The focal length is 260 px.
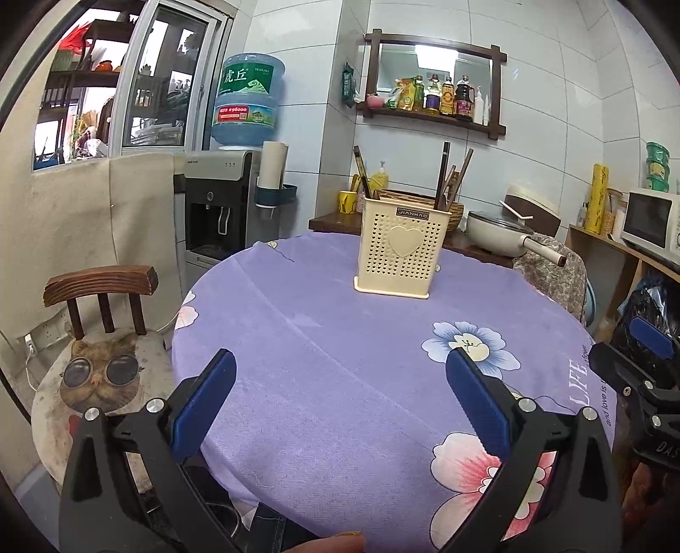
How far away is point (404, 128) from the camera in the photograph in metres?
1.163

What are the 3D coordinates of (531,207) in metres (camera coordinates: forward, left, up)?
(0.871, -0.822, 0.286)

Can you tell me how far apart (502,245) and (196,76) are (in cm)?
138.7

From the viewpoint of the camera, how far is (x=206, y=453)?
0.152m

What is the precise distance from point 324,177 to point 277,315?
843 millimetres

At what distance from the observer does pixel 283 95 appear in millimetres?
906

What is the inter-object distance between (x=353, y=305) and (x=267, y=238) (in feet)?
2.492

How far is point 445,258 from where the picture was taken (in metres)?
0.674

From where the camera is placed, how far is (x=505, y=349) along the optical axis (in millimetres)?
303

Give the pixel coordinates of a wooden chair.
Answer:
[100, 298]

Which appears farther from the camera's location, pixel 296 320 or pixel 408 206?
pixel 408 206

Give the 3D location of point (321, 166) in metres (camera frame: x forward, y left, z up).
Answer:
(0.989, 0.074, 0.435)

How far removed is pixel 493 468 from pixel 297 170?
108.7 centimetres

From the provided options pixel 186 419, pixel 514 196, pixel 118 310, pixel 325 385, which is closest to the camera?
pixel 186 419

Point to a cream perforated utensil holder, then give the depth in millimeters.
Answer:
[401, 251], 407 millimeters

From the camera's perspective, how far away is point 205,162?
31.35 inches

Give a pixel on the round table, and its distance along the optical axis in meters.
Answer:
(297, 340), 0.293 meters

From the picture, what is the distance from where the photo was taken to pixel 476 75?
92.6 cm

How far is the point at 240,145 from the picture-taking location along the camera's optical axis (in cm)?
85.1

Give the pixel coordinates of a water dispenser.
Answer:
(221,203)

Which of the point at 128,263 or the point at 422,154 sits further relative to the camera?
the point at 422,154
